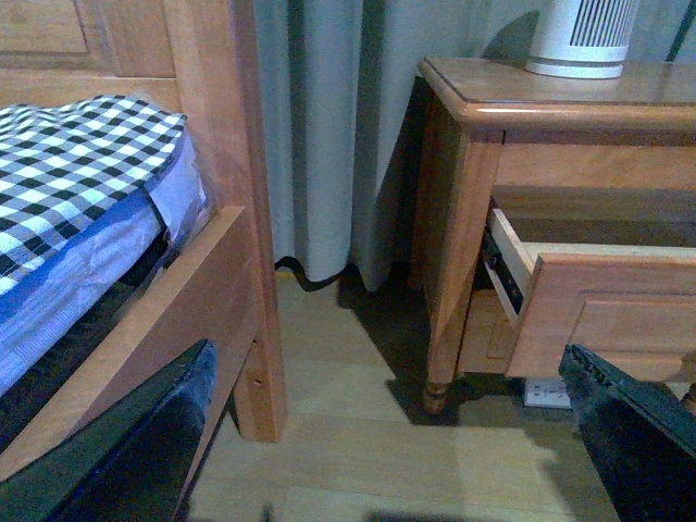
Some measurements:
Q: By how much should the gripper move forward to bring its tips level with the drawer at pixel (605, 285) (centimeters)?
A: Approximately 19.6 cm.
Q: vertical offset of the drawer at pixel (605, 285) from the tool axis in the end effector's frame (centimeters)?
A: It's 10.5 cm down.
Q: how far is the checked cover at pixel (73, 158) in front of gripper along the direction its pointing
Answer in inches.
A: 8.2 in forward.
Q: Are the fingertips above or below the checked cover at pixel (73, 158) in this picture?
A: In the picture, the fingertips are below the checked cover at pixel (73, 158).
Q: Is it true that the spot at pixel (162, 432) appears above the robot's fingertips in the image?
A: No.
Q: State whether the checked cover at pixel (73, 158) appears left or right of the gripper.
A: Looks like left.
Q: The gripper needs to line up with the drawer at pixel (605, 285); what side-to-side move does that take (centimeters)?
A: Looks like 18.5 cm to the right.
